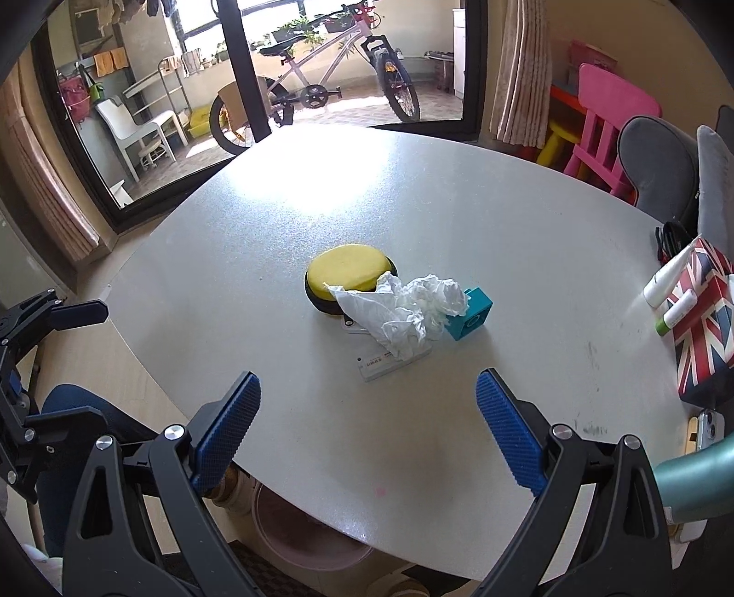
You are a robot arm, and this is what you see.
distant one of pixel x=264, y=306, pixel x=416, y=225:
Pixel x=416, y=225
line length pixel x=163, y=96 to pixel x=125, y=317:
2.873 metres
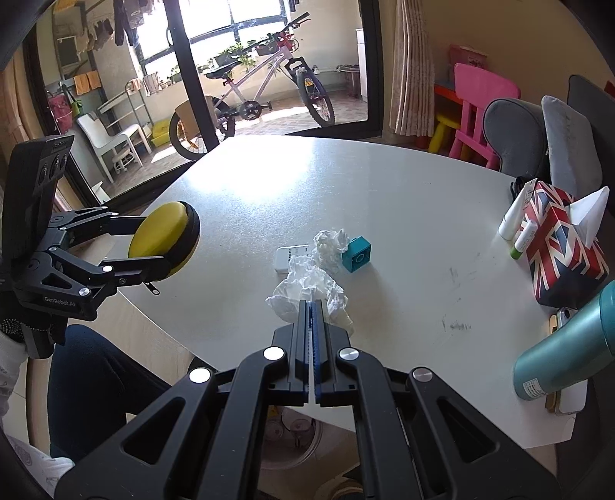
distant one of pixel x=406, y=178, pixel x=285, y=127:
Pixel x=285, y=127
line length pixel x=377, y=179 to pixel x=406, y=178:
0.058 metres
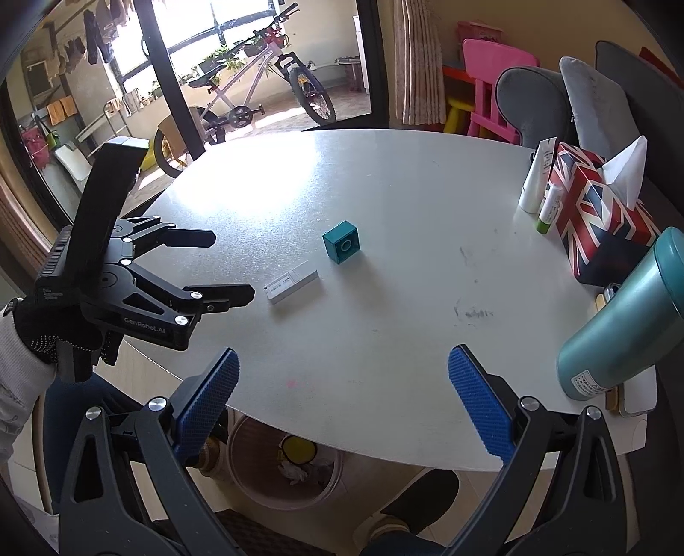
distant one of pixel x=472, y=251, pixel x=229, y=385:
Pixel x=472, y=251
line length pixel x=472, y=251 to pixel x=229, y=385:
0.261 metres
